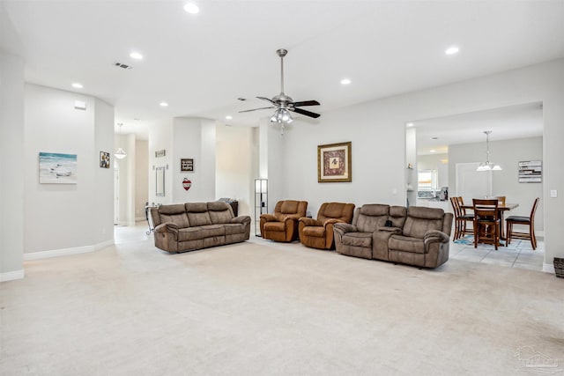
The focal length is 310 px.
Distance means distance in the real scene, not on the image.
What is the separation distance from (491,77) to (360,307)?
4.35 m

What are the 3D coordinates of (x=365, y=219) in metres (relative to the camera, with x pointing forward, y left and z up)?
(5.92, -1.59, -0.60)

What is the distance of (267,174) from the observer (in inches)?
309

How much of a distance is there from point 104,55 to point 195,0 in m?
2.03

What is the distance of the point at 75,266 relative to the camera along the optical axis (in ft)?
16.1

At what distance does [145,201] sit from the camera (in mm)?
11266

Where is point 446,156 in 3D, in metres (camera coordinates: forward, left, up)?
(12.16, -6.43, 1.24)

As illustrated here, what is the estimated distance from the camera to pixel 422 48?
13.3 feet

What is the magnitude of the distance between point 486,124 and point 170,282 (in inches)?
278

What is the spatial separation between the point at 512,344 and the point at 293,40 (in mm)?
3730

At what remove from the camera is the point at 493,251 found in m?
5.96

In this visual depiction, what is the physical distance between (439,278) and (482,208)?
120 inches

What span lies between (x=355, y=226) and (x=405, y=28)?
11.6 ft

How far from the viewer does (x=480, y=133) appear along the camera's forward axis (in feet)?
26.2

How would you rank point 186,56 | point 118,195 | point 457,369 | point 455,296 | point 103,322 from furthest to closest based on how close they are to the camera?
1. point 118,195
2. point 186,56
3. point 455,296
4. point 103,322
5. point 457,369

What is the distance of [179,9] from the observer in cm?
315

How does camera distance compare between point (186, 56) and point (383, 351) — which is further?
point (186, 56)

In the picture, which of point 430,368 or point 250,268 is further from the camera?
point 250,268

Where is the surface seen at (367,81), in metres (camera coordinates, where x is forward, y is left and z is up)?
(5.35, -1.47, 1.84)

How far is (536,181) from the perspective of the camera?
27.6 feet

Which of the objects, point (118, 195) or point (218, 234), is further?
point (118, 195)

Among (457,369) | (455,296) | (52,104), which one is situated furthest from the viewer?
(52,104)

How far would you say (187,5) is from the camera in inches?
121
